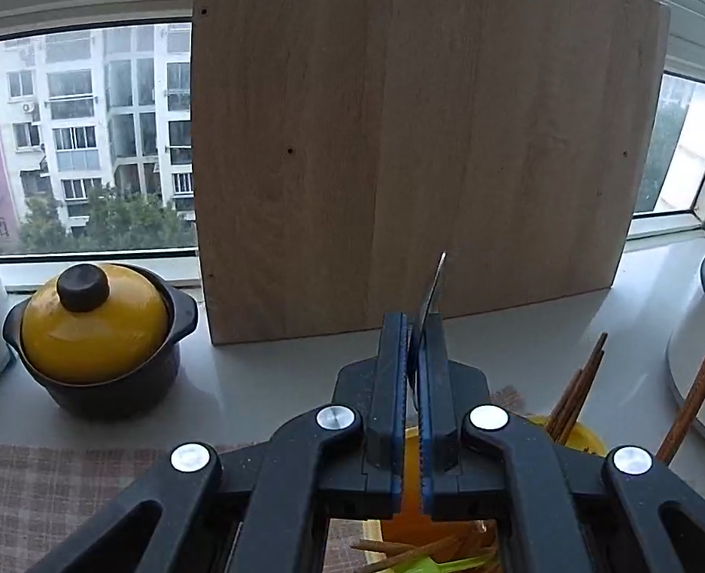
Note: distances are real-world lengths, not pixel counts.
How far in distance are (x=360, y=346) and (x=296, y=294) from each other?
0.301 ft

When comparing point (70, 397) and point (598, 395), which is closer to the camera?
point (70, 397)

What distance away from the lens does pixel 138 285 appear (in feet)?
1.348

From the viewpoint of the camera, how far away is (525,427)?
0.256 feet

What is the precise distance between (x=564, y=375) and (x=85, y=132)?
612 mm

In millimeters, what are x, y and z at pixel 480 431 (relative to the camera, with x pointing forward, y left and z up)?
(78, -22, -26)

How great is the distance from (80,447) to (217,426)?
0.137m

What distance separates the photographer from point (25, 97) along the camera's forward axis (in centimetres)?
39.9

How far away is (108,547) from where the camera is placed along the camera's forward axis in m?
0.056

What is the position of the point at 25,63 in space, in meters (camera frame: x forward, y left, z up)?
(0.375, 0.373, 0.220)

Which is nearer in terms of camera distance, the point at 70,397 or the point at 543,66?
the point at 70,397

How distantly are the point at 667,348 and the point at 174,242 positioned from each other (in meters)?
0.636

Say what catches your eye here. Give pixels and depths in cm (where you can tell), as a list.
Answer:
- thin metal utensil (435,287)
- yellow-lidded pot (95,336): 35.0 cm
- wooden board (407,125): 41.4 cm

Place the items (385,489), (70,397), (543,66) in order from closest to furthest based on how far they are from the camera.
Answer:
1. (385,489)
2. (70,397)
3. (543,66)

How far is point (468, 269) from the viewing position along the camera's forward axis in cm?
52.2

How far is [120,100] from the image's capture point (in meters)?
0.442

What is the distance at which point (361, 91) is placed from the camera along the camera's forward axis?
0.387 metres

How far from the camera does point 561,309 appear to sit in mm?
575
